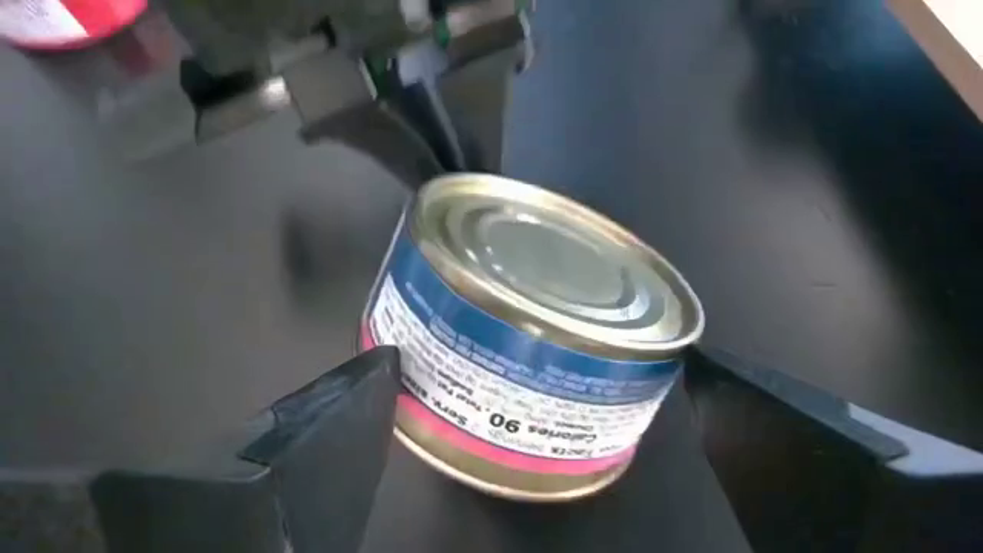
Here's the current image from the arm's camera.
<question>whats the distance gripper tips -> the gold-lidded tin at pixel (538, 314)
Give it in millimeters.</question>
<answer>19</answer>
